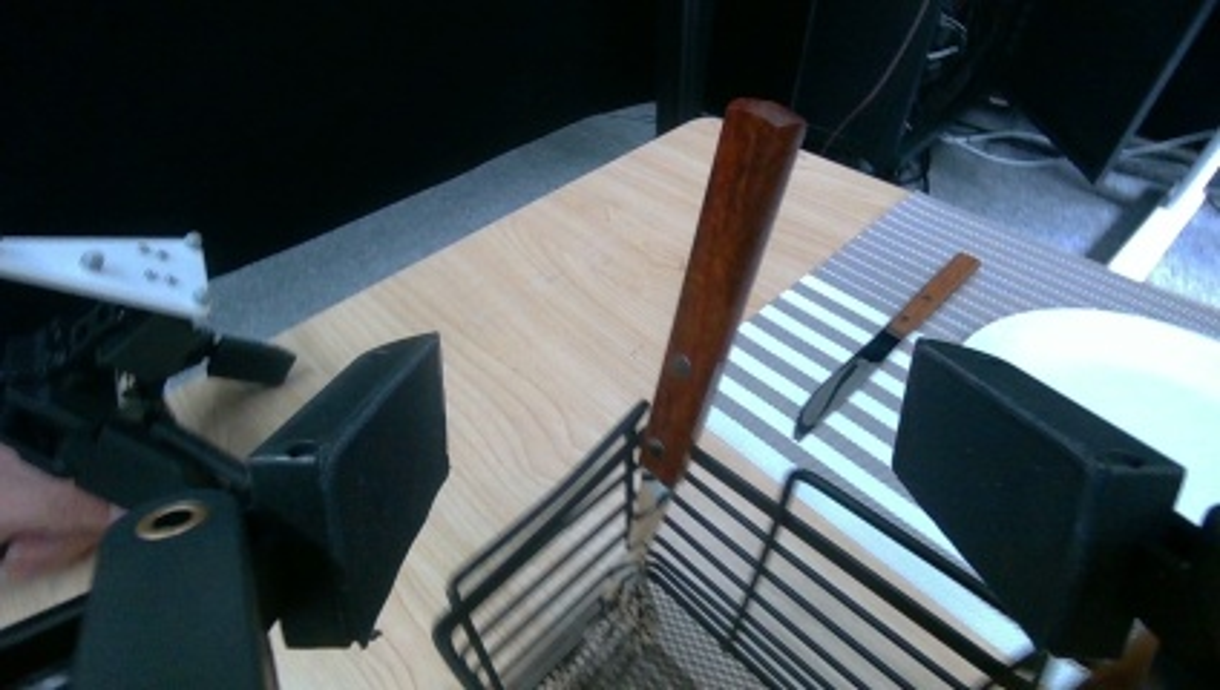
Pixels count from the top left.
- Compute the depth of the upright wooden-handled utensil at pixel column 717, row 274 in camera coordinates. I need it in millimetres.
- 138 millimetres
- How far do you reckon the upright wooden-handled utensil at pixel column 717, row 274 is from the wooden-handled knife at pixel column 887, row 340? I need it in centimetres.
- 28 centimetres
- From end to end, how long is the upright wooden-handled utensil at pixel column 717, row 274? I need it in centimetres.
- 10 centimetres
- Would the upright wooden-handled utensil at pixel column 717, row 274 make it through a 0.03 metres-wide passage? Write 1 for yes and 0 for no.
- 1
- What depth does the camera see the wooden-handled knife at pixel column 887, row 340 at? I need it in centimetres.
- 37 centimetres
